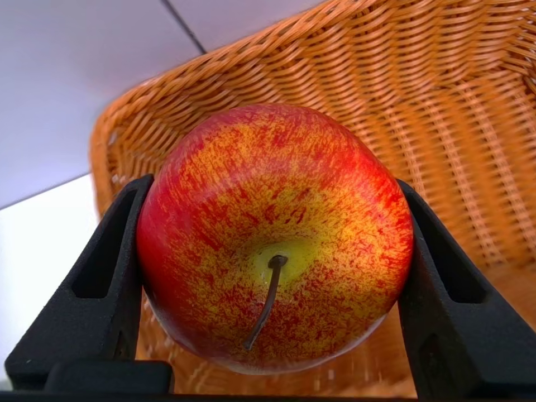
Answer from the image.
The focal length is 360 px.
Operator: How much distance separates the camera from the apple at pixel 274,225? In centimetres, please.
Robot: 7.9 centimetres.
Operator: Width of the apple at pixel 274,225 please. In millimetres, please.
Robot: 66 millimetres.
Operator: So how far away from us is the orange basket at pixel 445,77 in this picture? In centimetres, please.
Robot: 22.8 centimetres.
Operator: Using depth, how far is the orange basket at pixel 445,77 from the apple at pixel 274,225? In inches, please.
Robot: 8.4 inches.
